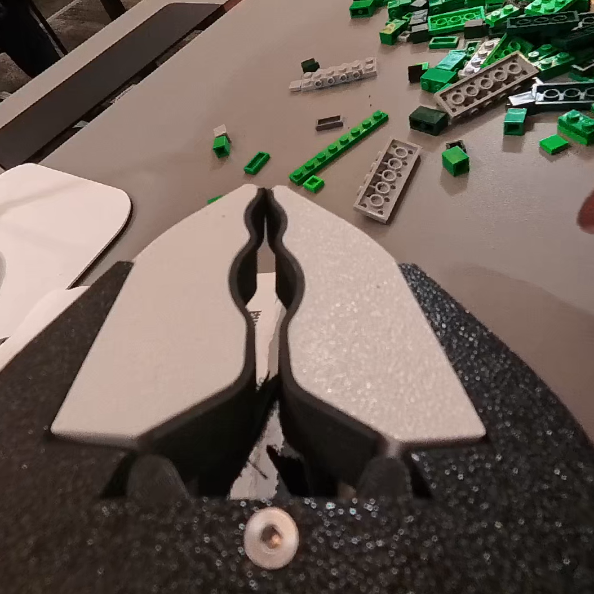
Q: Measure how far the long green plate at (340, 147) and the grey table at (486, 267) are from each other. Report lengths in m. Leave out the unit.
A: 0.100
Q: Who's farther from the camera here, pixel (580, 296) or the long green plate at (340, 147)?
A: long green plate at (340, 147)
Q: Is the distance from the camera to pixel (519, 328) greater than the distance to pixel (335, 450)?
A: Yes.
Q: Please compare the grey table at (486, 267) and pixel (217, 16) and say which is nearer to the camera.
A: grey table at (486, 267)
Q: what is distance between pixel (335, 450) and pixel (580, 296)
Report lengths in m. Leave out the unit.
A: 0.128
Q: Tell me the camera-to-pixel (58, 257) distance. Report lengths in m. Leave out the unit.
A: 0.254
